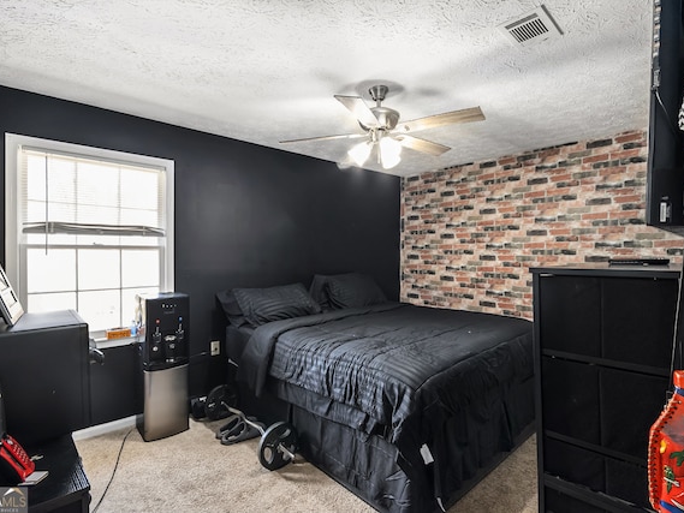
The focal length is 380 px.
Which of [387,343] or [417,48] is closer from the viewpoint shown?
[417,48]

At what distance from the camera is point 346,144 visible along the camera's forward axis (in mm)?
3783

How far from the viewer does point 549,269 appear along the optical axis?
1.36 metres

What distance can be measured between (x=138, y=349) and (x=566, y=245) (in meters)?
4.03

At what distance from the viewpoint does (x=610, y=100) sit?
9.14 feet

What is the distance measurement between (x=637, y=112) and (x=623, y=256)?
4.14 ft

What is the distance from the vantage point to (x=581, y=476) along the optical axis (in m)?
1.31

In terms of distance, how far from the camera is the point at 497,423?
2509mm

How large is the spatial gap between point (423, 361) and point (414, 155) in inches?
102

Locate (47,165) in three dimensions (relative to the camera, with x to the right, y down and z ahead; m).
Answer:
(-2.10, -0.65, 2.70)

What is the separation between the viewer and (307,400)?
2.50 metres

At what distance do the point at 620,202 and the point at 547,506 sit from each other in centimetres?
317

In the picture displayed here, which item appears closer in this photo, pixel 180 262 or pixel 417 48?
pixel 417 48

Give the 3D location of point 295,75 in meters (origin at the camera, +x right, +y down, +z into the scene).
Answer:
(-0.29, -1.12, 2.36)

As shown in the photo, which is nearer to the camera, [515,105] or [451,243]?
[515,105]

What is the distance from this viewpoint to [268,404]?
115 inches

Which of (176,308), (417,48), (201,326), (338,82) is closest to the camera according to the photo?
(417,48)

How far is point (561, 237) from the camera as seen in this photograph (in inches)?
154

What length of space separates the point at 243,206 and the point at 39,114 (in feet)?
5.50

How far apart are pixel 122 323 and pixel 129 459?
1.04 metres

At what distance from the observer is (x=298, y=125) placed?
128 inches

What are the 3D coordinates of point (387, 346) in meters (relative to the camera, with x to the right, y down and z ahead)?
(0.30, 0.60, 2.54)

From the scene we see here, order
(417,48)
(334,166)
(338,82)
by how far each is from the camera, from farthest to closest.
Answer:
1. (334,166)
2. (338,82)
3. (417,48)
